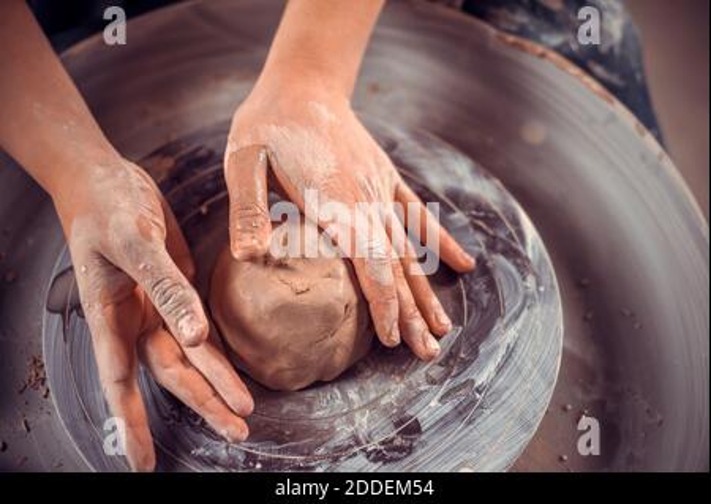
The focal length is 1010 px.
Q1. Is the lump of clay at less than 100 centimetres from the camera?
A1. yep

Q2. For this image, determine the depth of the pottery wheel at pixel <381, 384>.
A2. roughly 63.2 centimetres

Q3. For my depth test, please say which of point <240, 201> and point <504, 138> is the farther object.
A3. point <504, 138>

Q4. For this image, determine the depth of point <477, 206>.
A4. roughly 69.7 centimetres

Q5. what is distance of point <26, 30> to the camera
A5. roughly 65.4 centimetres

Q6. Estimate the real-world distance between the lump of clay at pixel <289, 316> and the pottery wheel at pixel <381, 384>.
A6. roughly 7.3 centimetres

